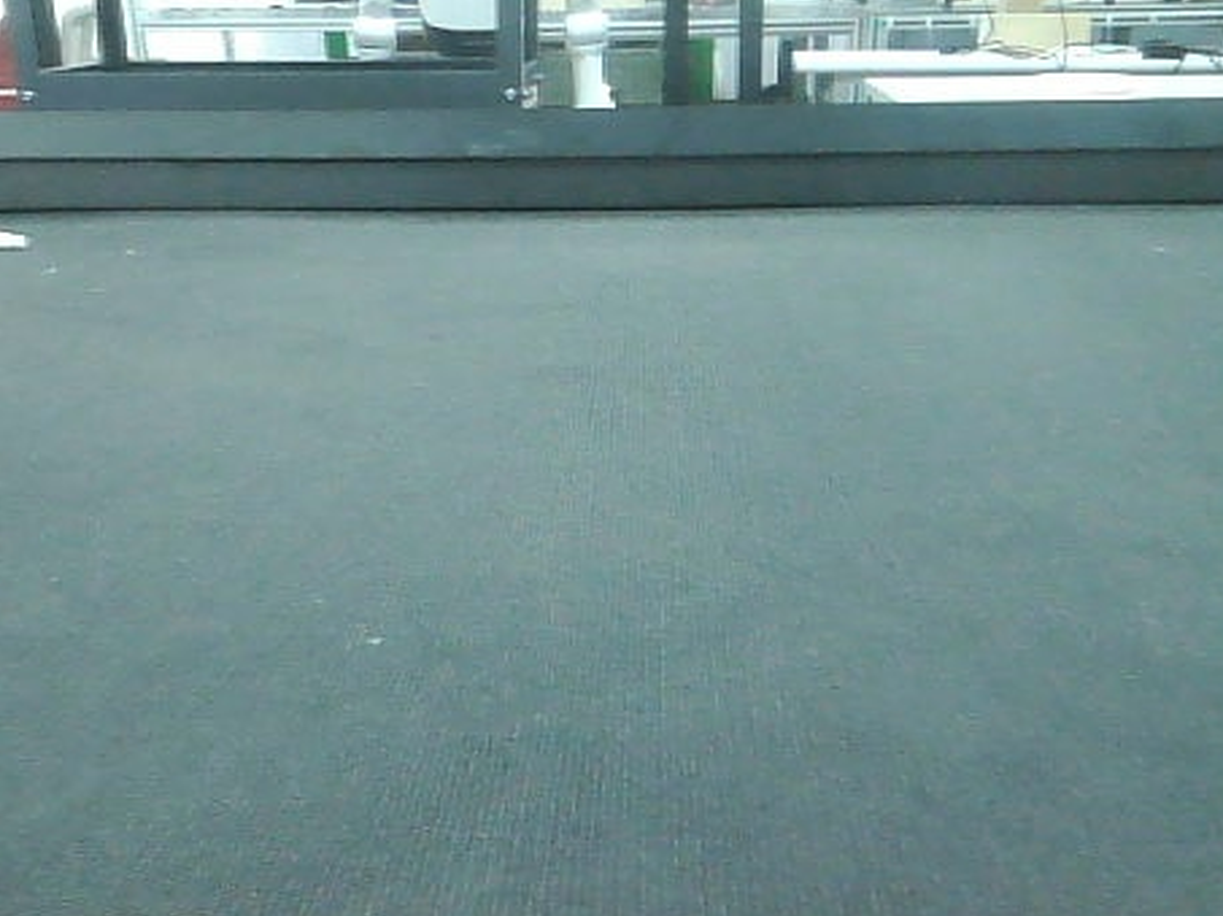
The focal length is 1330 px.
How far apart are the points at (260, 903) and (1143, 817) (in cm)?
20.5
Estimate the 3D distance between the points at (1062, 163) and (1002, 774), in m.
0.858
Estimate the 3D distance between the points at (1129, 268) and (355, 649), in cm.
65.6
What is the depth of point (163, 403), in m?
0.643
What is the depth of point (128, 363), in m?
0.705
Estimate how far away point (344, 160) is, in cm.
109.2
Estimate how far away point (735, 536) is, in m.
0.477
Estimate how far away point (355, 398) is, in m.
0.654
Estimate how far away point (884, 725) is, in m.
0.353
